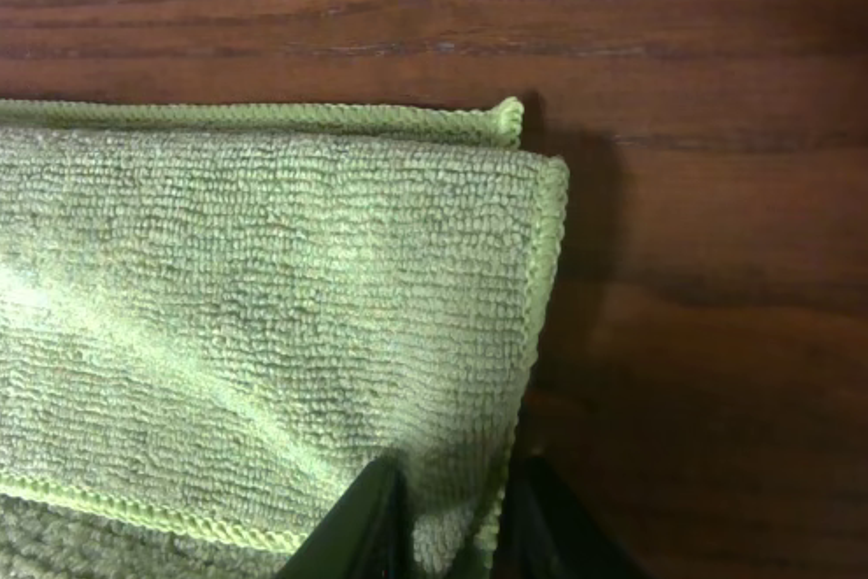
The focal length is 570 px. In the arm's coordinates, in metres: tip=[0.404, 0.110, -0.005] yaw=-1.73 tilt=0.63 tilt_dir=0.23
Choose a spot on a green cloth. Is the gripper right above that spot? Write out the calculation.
Green cloth: pixel (221, 288)
Where the gripper would land: (448, 503)
Error right in the image ≈ -0.044 m
Error up in the image ≈ 0.038 m
Image right, in the arm's axes = (cos(yaw), sin(yaw)) = (cos(-1.73), sin(-1.73)) = (-0.159, -0.987)
Image up, in the arm's axes = (-sin(yaw), cos(yaw)) = (0.987, -0.159)
Move = error right × image right + error up × image up = -0.044 × (-0.159, -0.987) + 0.038 × (0.987, -0.159) = (0.045, 0.037) m
New position = tip + move = (0.404, 0.110) + (0.045, 0.037) = (0.449, 0.147) m
Length of the move = √(0.045² + 0.037²) = 0.058 m
Lined up (within 0.02 m)? 0.058 ≥ 0.02, so no
